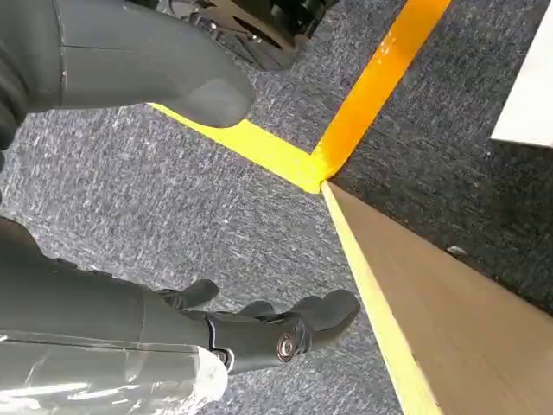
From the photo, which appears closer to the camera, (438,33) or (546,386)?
(546,386)

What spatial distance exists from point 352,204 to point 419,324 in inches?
14.21

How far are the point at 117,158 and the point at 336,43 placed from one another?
44.3 cm

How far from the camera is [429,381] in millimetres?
147

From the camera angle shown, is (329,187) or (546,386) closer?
(546,386)

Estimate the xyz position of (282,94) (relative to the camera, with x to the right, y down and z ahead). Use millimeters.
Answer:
(10, -195, 649)

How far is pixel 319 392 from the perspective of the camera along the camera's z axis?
30.86 inches

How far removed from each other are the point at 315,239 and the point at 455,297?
380 millimetres

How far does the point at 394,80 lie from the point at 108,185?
0.553 meters

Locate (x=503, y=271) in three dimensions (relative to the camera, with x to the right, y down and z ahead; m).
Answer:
(0.414, 0.116, 0.699)

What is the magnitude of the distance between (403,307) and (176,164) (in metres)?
0.555

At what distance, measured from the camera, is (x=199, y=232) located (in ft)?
2.363

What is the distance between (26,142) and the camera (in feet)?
2.271

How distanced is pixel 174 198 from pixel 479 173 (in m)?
0.549

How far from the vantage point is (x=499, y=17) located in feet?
1.984

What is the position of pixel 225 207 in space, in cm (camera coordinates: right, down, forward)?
(-9.8, 0.1, 70.5)

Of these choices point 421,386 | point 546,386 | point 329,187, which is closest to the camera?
point 421,386

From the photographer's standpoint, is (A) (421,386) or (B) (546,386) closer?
(A) (421,386)

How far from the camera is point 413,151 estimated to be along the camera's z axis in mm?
660

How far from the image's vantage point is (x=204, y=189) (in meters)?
0.699

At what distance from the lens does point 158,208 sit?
71.3 cm

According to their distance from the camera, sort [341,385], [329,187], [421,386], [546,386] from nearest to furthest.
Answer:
[421,386] → [546,386] → [329,187] → [341,385]

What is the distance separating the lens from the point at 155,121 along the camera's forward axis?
2.209 ft
